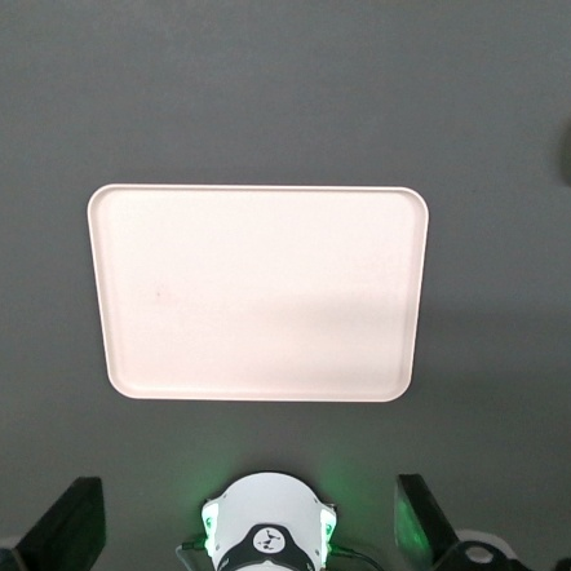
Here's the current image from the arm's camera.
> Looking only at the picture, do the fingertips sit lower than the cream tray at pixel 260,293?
yes
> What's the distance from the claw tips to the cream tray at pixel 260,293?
roughly 42.7 cm
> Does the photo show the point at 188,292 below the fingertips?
no
